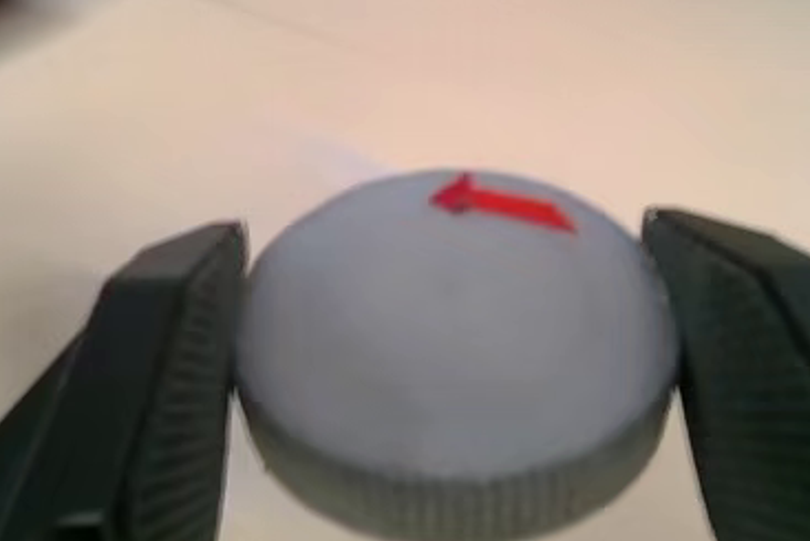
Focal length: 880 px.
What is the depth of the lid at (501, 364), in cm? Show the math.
Actual size ≈ 4.3 cm
Edge pixels: (239, 333), (675, 385)
Size in the image = sqrt((675 - 239)^2 + (385 - 333)^2) = 439 px
Depth = focal length * actual size / size in the image = 880 * 4.3 / 439 = 8.6 cm
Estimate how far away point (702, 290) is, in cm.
8.4
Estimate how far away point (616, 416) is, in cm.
7.8
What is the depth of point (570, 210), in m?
0.100
